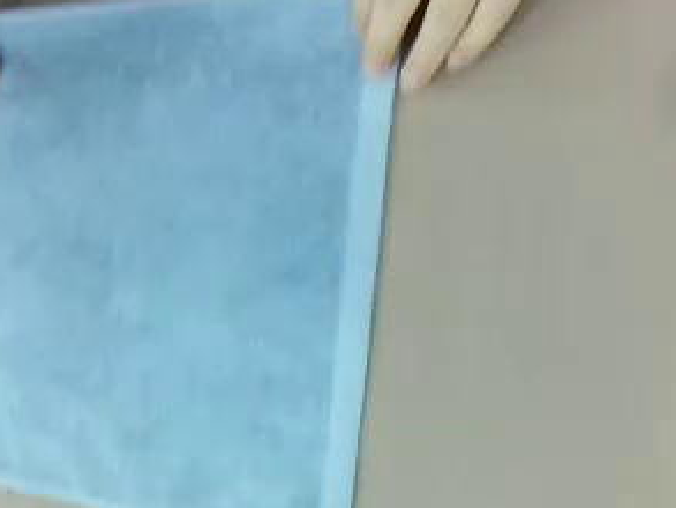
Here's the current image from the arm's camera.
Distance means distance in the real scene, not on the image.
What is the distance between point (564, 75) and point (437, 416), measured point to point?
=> about 7.5 in
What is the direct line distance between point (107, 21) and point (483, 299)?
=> about 11.4 in
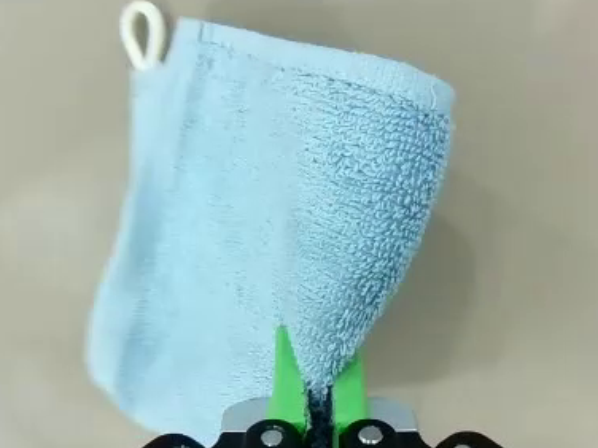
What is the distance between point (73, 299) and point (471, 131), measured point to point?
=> about 8.8 in
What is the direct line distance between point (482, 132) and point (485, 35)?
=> about 1.5 in
